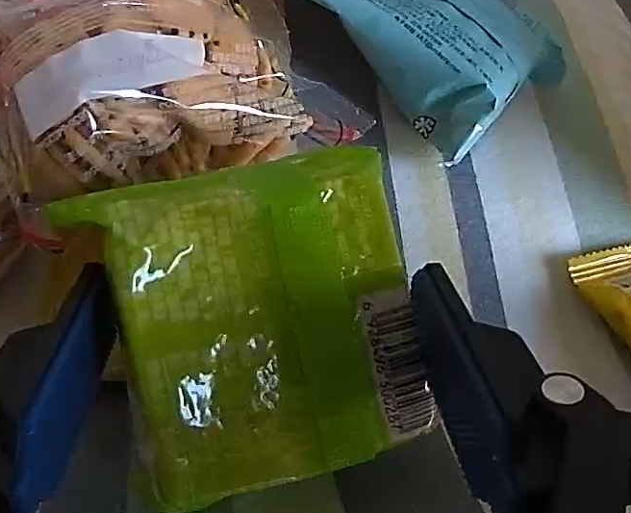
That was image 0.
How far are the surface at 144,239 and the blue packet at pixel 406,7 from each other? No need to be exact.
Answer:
~5 inches
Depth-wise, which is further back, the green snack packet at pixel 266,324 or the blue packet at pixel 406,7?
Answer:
The blue packet lies farther out.
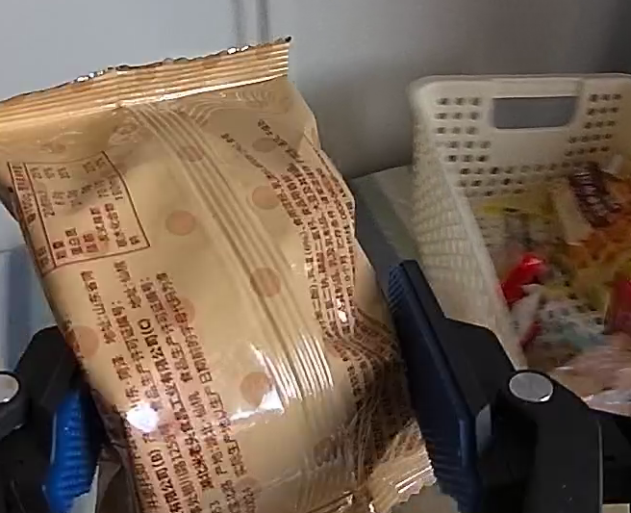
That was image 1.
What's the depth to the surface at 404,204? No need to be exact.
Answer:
17 inches or so.
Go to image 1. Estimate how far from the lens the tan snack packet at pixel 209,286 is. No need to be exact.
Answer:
Approximately 4 inches.
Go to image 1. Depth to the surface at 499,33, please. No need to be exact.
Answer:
Roughly 20 inches from the viewpoint.
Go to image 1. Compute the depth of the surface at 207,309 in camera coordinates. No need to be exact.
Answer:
The camera is 4 inches from the surface at 207,309.
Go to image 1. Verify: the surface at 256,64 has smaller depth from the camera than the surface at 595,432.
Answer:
No
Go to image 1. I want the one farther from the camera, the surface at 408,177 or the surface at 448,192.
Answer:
The farther one is the surface at 408,177.
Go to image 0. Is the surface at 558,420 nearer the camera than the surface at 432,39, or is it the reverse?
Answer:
The surface at 558,420 is nearer the lens.
